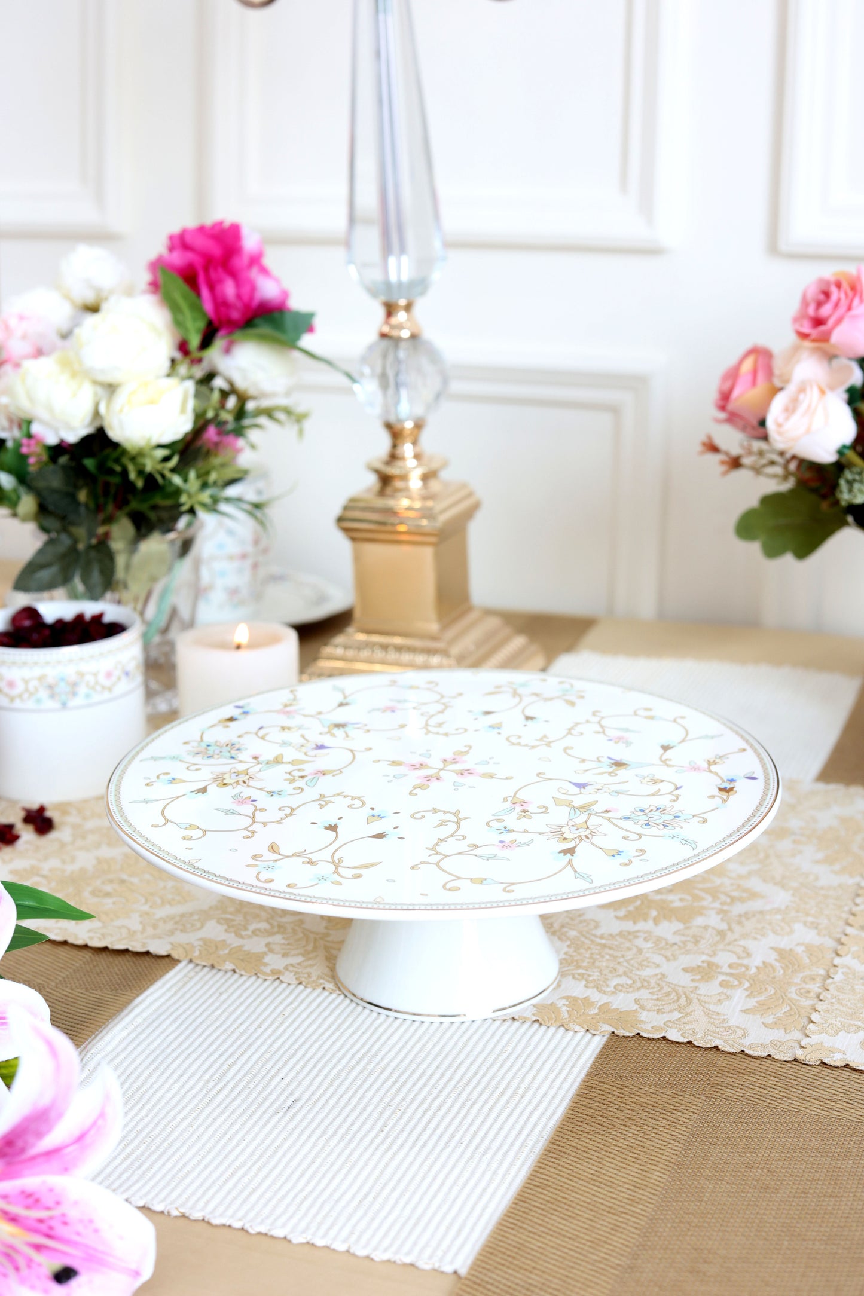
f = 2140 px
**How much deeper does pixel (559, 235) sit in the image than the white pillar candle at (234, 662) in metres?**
0.23 m

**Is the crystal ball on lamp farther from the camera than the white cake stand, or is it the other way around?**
The crystal ball on lamp

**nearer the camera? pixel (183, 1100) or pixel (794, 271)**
Pixel (183, 1100)

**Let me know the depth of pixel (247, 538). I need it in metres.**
1.40 m

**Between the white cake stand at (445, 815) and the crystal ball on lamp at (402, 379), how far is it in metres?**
0.42 m

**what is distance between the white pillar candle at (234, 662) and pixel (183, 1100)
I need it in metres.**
0.34 m

